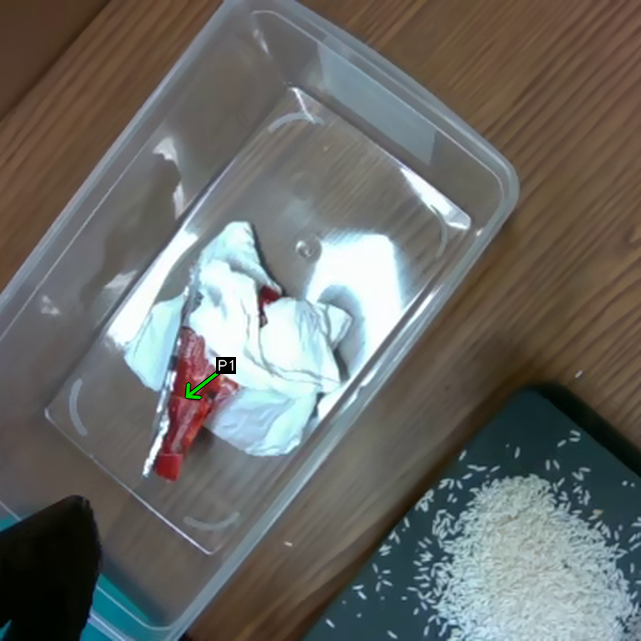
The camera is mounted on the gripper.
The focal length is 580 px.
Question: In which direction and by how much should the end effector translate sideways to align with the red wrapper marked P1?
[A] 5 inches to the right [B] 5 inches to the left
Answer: B

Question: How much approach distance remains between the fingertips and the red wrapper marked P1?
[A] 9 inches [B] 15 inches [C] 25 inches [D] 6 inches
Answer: A

